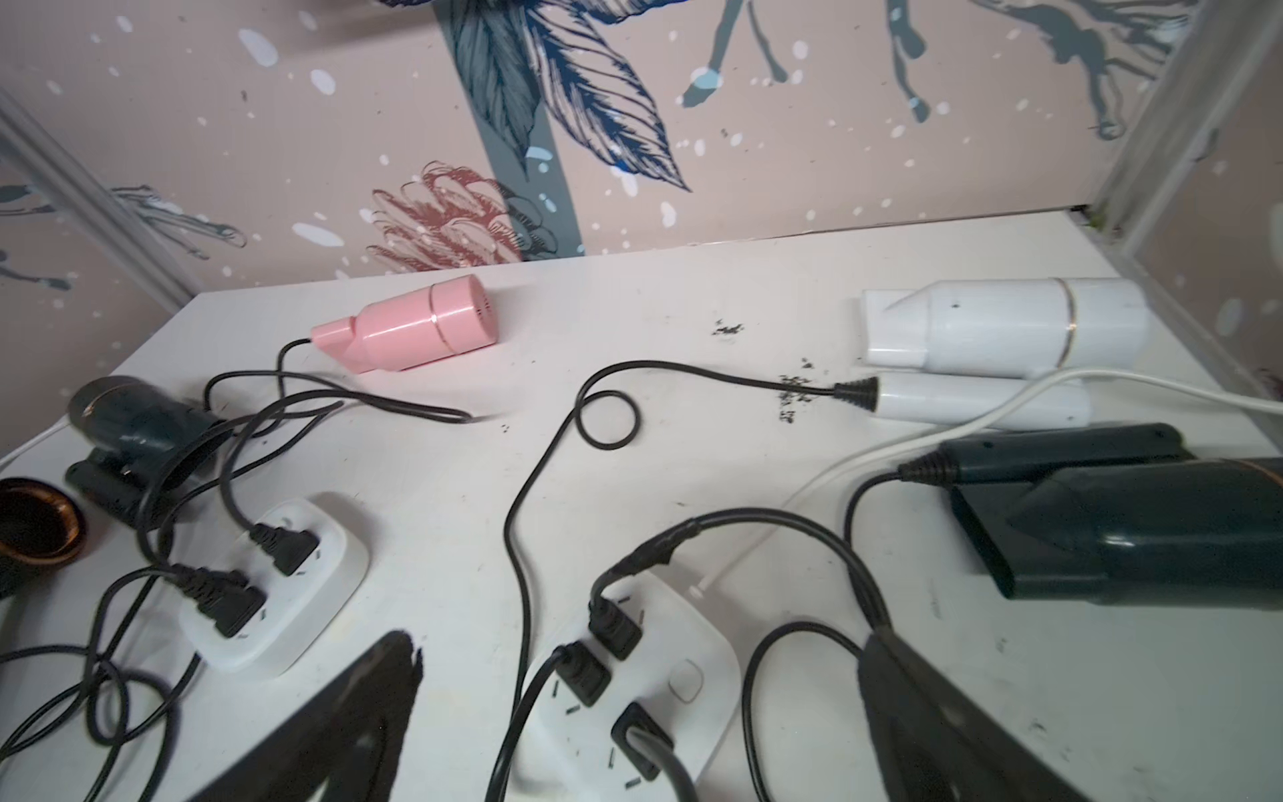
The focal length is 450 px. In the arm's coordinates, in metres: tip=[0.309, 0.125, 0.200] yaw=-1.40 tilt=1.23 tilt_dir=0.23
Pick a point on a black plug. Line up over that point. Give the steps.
Black plug: pixel (287, 544)
Spot straight below the gripper: (707, 772)
Error right in the picture ≈ -0.266 m
Error up in the picture ≈ 0.112 m
Picture right, in the arm's axes = (cos(yaw), sin(yaw)) = (cos(-1.40), sin(-1.40)) = (0.170, -0.985)
Picture up, in the arm's axes = (-sin(yaw), cos(yaw)) = (0.985, 0.170)
Move = error right × picture right + error up × picture up = -0.266 × (0.170, -0.985) + 0.112 × (0.985, 0.170) = (0.065, 0.281) m
New position = tip + move = (0.309, 0.125) + (0.065, 0.281) = (0.374, 0.406) m
Length of the move = √(0.065² + 0.281²) = 0.288 m
Lined up to begin with (within 0.02 m)? 0.288 ≥ 0.02, so no
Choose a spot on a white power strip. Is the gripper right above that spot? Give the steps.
White power strip: pixel (305, 597)
Spot straight below the gripper: (707, 772)
Error right in the picture ≈ -0.252 m
Error up in the picture ≈ 0.085 m
Picture right, in the arm's axes = (cos(yaw), sin(yaw)) = (cos(-1.40), sin(-1.40)) = (0.170, -0.985)
Picture up, in the arm's axes = (-sin(yaw), cos(yaw)) = (0.985, 0.170)
Move = error right × picture right + error up × picture up = -0.252 × (0.170, -0.985) + 0.085 × (0.985, 0.170) = (0.041, 0.263) m
New position = tip + move = (0.309, 0.125) + (0.041, 0.263) = (0.350, 0.388) m
Length of the move = √(0.041² + 0.263²) = 0.266 m
Lined up (within 0.02 m)? 0.266 ≥ 0.02, so no
